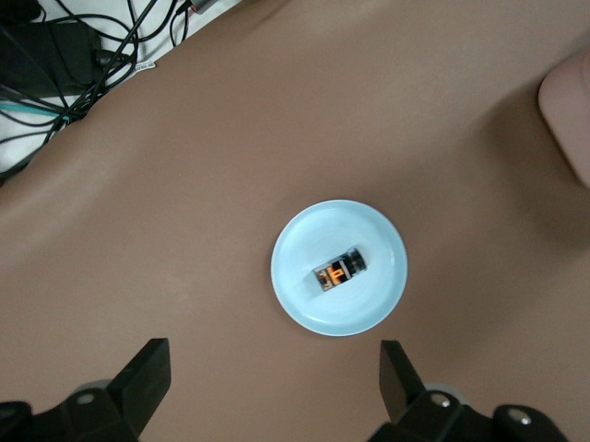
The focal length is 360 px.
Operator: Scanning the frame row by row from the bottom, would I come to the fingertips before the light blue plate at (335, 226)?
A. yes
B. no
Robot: A. yes
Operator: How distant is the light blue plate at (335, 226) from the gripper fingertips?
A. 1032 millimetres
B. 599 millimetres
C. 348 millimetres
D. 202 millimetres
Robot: C. 348 millimetres
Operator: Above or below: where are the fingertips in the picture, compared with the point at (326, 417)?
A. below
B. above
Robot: B. above
